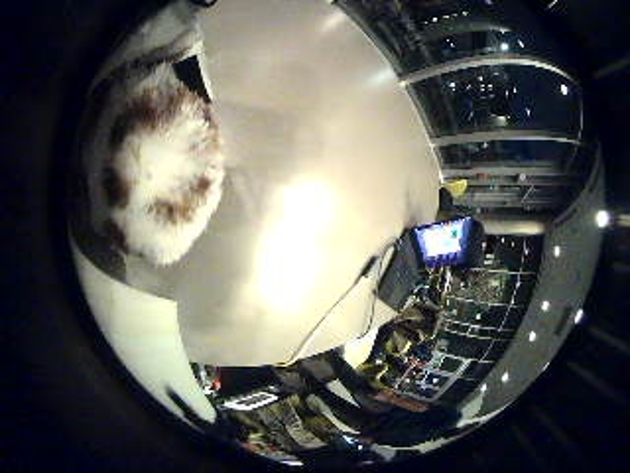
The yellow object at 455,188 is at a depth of 178 centimeters.
